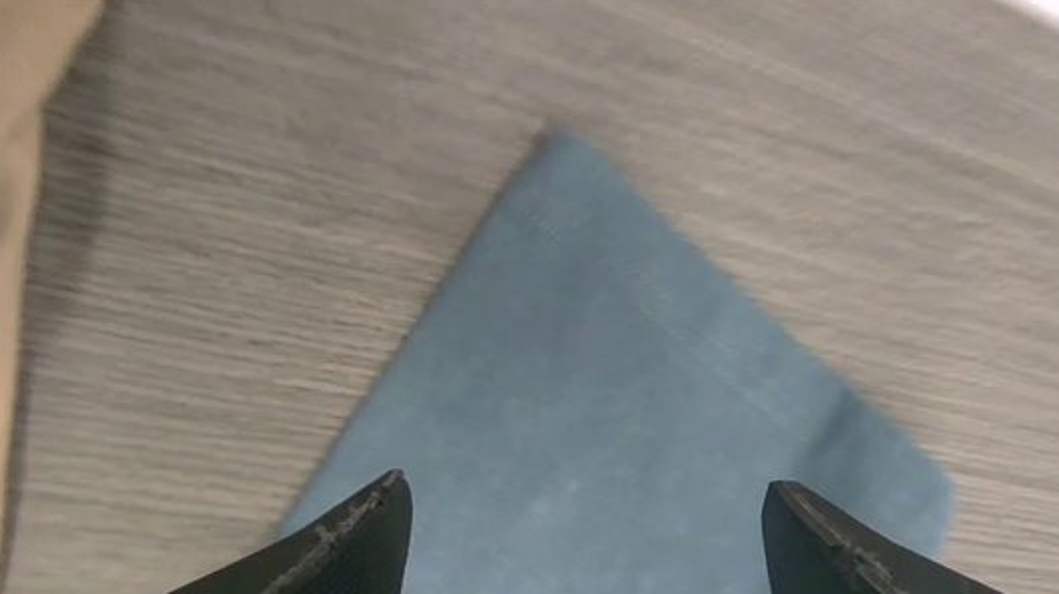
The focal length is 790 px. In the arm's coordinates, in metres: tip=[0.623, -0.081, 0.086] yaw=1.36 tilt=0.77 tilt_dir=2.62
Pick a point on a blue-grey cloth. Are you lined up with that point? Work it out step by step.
Blue-grey cloth: at (593, 407)
Spot straight below the gripper: (528, 426)
Offset right in the picture ≈ 0.017 m
Offset up in the picture ≈ 0.005 m
Picture right, in the arm's axes = (cos(yaw), sin(yaw)) = (cos(1.36), sin(1.36)) = (0.209, 0.978)
Picture up, in the arm's axes = (-sin(yaw), cos(yaw)) = (-0.978, 0.209)
Move = offset right × picture right + offset up × picture up = 0.017 × (0.209, 0.978) + 0.005 × (-0.978, 0.209) = (-0.001, 0.018) m
New position = tip + move = (0.623, -0.081) + (-0.001, 0.018) = (0.622, -0.063) m
Distance to move = √((-0.001)² + 0.018²) = 0.018 m
Lined up (within 0.02 m)? 0.018 < 0.02, so yes
